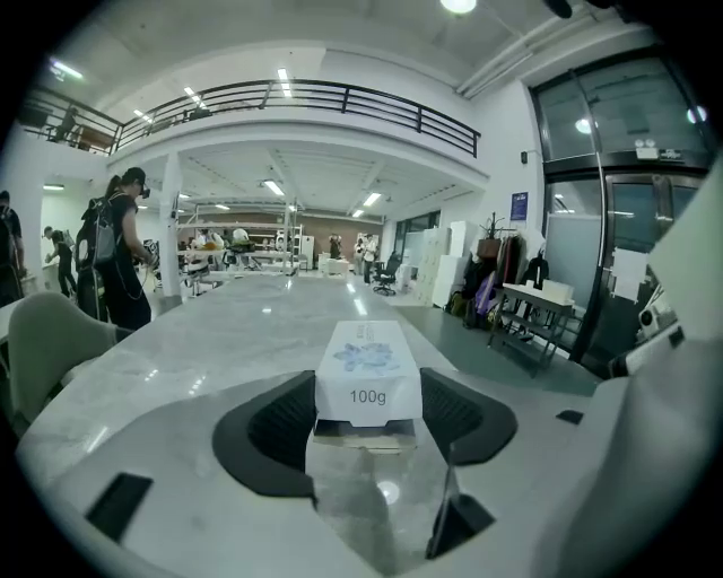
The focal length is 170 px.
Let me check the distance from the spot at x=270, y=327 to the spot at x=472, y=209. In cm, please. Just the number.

382.9

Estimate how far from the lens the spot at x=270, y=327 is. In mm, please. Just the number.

347

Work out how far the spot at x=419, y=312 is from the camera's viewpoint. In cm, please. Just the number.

276.9

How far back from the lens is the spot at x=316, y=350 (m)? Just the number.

0.297

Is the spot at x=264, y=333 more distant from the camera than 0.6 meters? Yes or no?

no

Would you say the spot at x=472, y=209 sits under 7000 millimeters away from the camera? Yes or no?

yes

